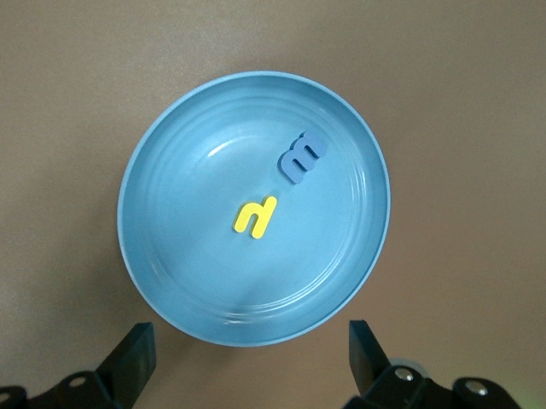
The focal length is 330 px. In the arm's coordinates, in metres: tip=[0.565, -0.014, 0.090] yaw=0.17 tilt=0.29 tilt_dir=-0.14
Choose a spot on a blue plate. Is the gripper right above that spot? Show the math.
Blue plate: pixel (205, 256)
Spot straight below the gripper: (225, 262)
Offset right in the image ≈ -0.015 m
Offset up in the image ≈ 0.008 m
Image right, in the arm's axes = (cos(yaw), sin(yaw)) = (cos(0.17), sin(0.17)) = (0.986, 0.169)
Image up, in the arm's axes = (-sin(yaw), cos(yaw)) = (-0.169, 0.986)
Move = offset right · image right + offset up · image up = -0.015 · (0.986, 0.169) + 0.008 · (-0.169, 0.986) = (-0.016, 0.005) m
Goal = tip + move = (0.565, -0.014) + (-0.016, 0.005) = (0.549, -0.009) m
Distance to move = √((-0.016)² + 0.005²) = 0.017 m
Lined up (within 0.02 m)? 0.017 < 0.02, so yes
